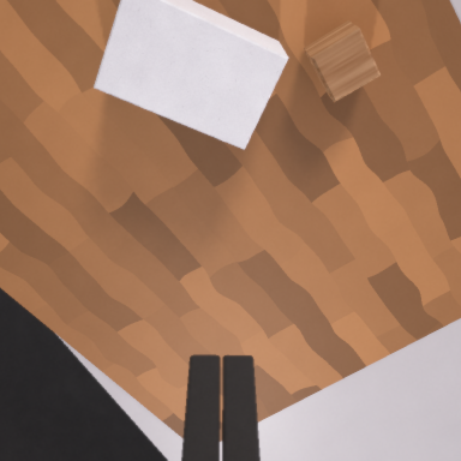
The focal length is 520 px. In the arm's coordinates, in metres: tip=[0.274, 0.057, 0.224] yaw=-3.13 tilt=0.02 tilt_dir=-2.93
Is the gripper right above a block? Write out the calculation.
Block: at (191, 66)
Going straight down, the gripper lands at: (218, 168)
Offset right in the image ≈ -0.012 m
Offset up in the image ≈ 0.068 m
Image right, in the arm's axes = (cos(yaw), sin(yaw)) = (cos(-3.13), sin(-3.13)) = (-1.000, -0.012)
Image up, in the arm's axes = (-sin(yaw), cos(yaw)) = (0.012, -1.000)
Move = offset right * image right + offset up * image up = -0.012 * (-1.000, -0.012) + 0.068 * (0.012, -1.000) = (0.013, -0.068) m
Goal = tip + move = (0.274, 0.057) + (0.013, -0.068) = (0.287, -0.011) m
Length of the move = sqrt(0.013^2 + (-0.068)^2) = 0.069 m
Lined up (within 0.02 m)? 0.069 >= 0.02, so no
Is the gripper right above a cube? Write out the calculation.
Cube: at (342, 60)
Going straight down, the gripper lands at: (218, 168)
Offset right in the image ≈ 0.060 m
Offset up in the image ≈ 0.068 m
Image right, in the arm's axes = (cos(yaw), sin(yaw)) = (cos(-3.13), sin(-3.13)) = (-1.000, -0.012)
Image up, in the arm's axes = (-sin(yaw), cos(yaw)) = (0.012, -1.000)
Move = offset right * image right + offset up * image up = 0.060 * (-1.000, -0.012) + 0.068 * (0.012, -1.000) = (-0.059, -0.069) m
Goal = tip + move = (0.274, 0.057) + (-0.059, -0.069) = (0.215, -0.012) m
Length of the move = sqrt((-0.059)^2 + (-0.069)^2) = 0.091 m
Lined up (within 0.02 m)? 0.091 >= 0.02, so no
